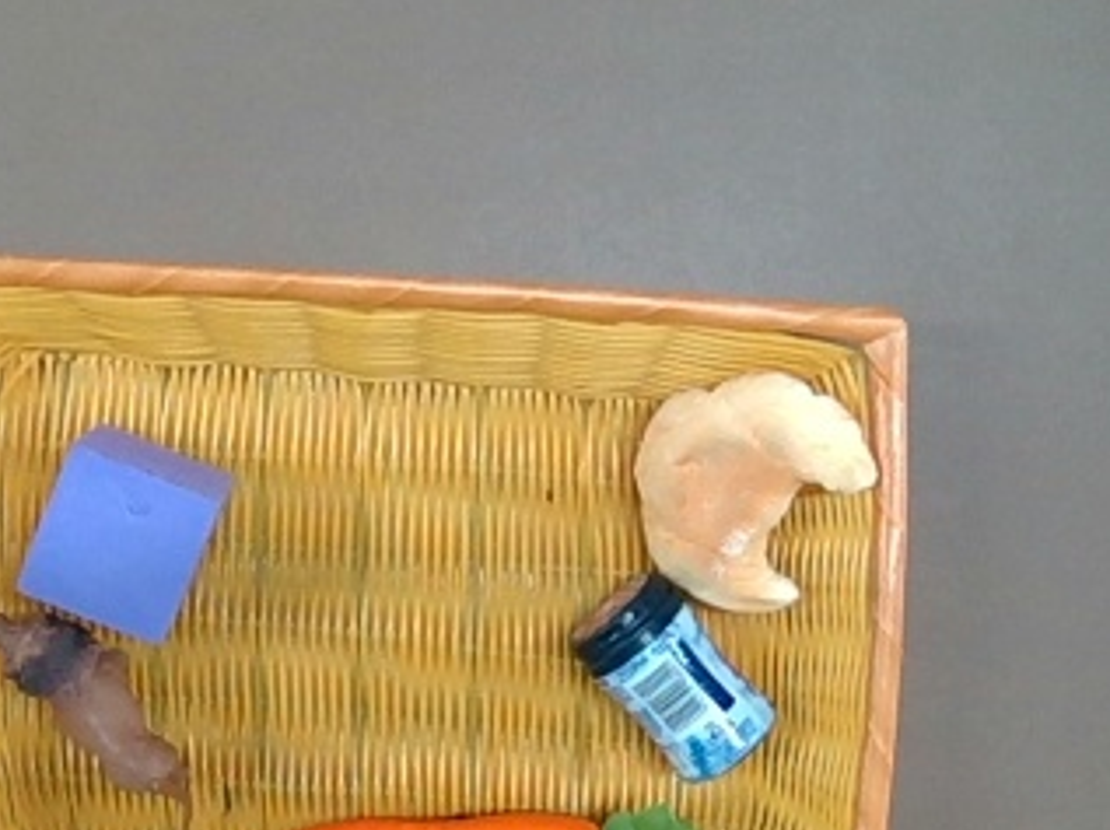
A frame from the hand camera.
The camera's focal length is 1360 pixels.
Should I tell someone to clear more table space for the purple block at (124, 530) than for the yellow basket at (428, 439)? Answer: No
If the robot grabbed at the view's centre and missed the purple block at (124, 530), which way should the next attempt move, left or right? Answer: Left
